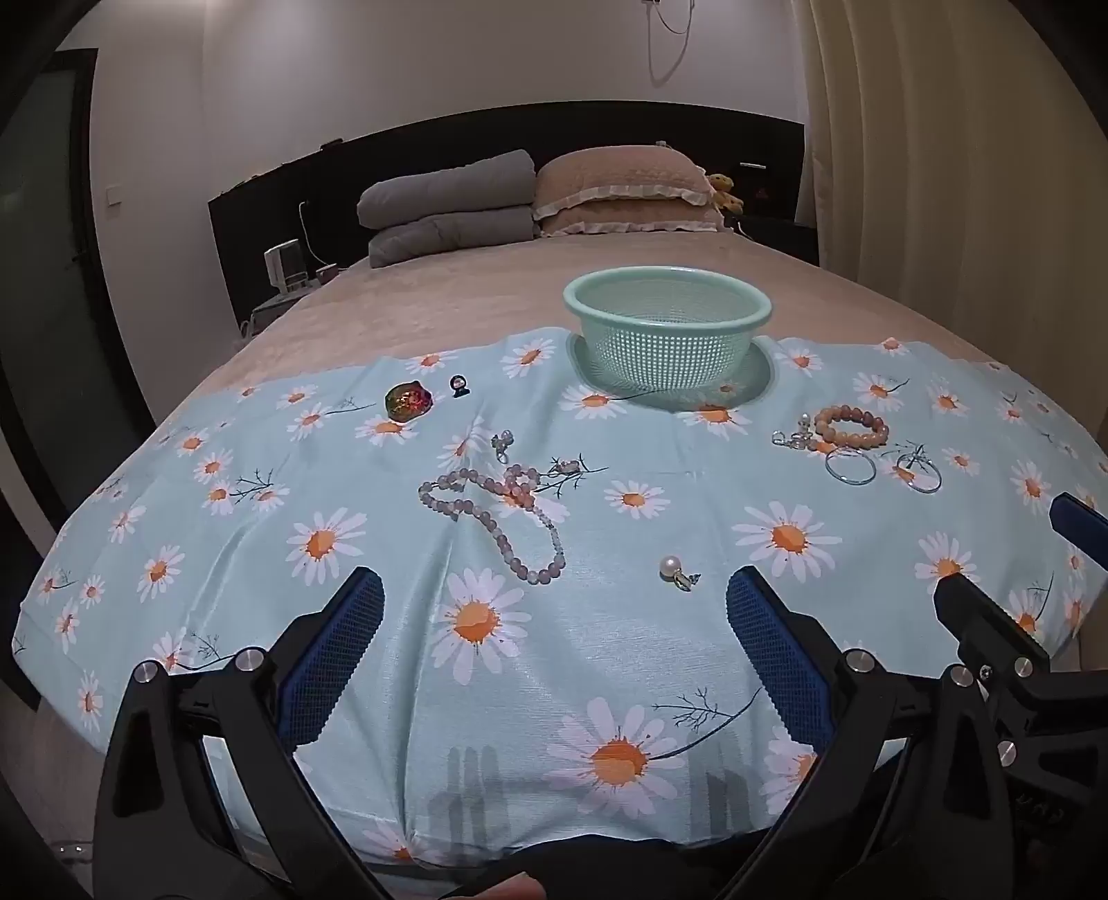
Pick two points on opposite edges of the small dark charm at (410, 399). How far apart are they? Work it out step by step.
Real span ≈ 4.4 cm
Opposite edges: (386, 411), (427, 391)
Span in pixels = √((427 − 386)² + (411 − 391)²) = 46 px
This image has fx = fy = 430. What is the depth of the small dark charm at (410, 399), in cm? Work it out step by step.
Depth = focal length × real span ÷ span in pixels = 430 × 4.4 ÷ 46 = 41.1 cm
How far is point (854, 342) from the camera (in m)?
0.45
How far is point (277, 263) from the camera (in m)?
1.38
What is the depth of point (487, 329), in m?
0.54
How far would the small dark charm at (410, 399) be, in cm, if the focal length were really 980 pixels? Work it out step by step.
Depth = focal length × real span ÷ span in pixels = 980 × 4.4 ÷ 46 = 93.7 cm
